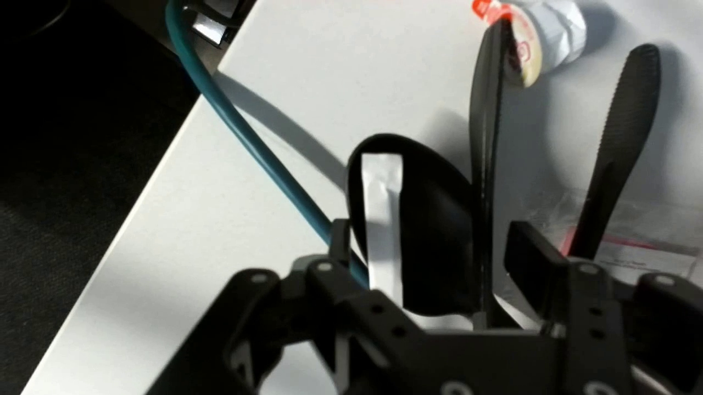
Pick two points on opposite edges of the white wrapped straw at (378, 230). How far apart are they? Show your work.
True span ≈ 1.3 cm
Opposite edges: (366, 230), (400, 230)
Apparent span = 400 − 366 = 34 px
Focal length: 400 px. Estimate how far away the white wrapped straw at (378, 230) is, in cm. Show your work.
Depth = focal length × true span / apparent span = 400 × 1.3 / 34 = 15.3 cm
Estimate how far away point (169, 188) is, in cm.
20.5
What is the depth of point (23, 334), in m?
1.218
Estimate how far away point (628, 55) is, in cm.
18.6
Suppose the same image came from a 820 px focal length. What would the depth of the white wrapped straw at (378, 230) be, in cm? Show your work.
Depth = focal length × true span / apparent span = 820 × 1.3 / 34 = 31.4 cm
